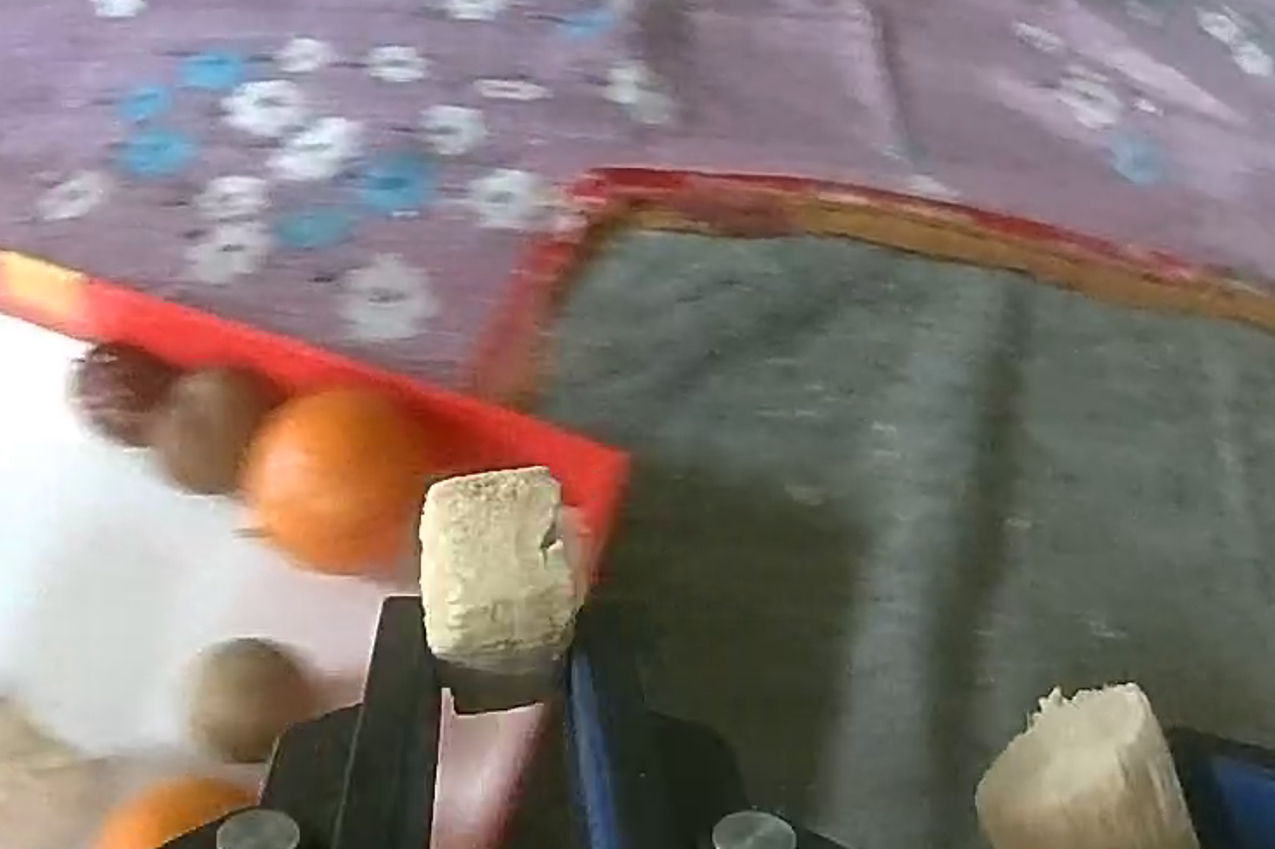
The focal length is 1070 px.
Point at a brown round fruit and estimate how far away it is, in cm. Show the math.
Location: (205, 430)
Endpoints: (178, 483), (234, 368)
Span in pixels = sqrt((234 - 178)^2 + (483 - 368)^2) = 128 px
True span: about 2.5 cm
Depth = focal length * true span / span in pixels = 1070 * 2.5 / 128 = 20.9 cm
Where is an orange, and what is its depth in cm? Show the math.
Location: (338, 468)
Endpoints: (305, 565), (367, 391)
Span in pixels = sqrt((367 - 305)^2 + (565 - 391)^2) = 185 px
True span: about 3.3 cm
Depth = focal length * true span / span in pixels = 1070 * 3.3 / 185 = 19.1 cm
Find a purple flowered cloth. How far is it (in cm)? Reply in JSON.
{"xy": [271, 78], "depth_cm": 31.4}
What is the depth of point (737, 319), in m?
0.247
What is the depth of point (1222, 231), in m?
0.283
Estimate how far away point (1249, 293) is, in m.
0.262
